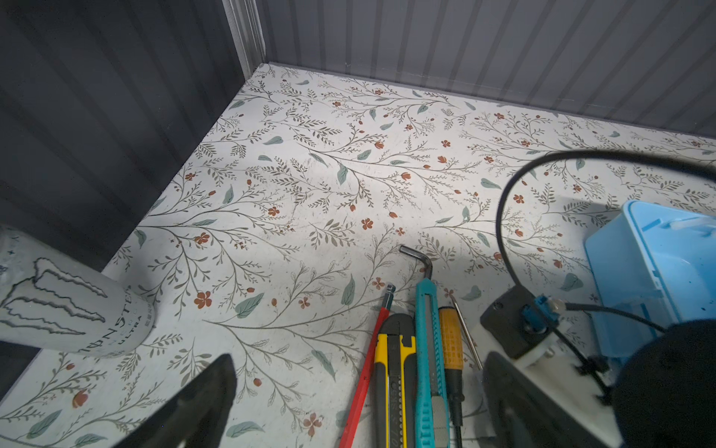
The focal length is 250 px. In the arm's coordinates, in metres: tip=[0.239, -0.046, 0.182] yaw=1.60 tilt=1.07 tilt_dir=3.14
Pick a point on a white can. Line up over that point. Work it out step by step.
White can: at (65, 308)
Going straight down, the gripper lands at: (346, 396)
Gap right in the image ≈ -0.200 m
Gap up in the image ≈ 0.047 m
Image right, in the arm's axes = (cos(yaw), sin(yaw)) = (cos(1.60), sin(1.60)) = (-0.029, 1.000)
Image up, in the arm's axes = (-sin(yaw), cos(yaw)) = (-1.000, -0.029)
Move = gap right * image right + gap up * image up = -0.200 * (-0.029, 1.000) + 0.047 * (-1.000, -0.029) = (-0.041, -0.201) m
New position = tip + move = (0.239, -0.046) + (-0.041, -0.201) = (0.198, -0.247) m
Distance to move = sqrt((-0.041)^2 + (-0.201)^2) = 0.205 m
Lined up before the move (within 0.02 m)? 0.205 >= 0.02, so no
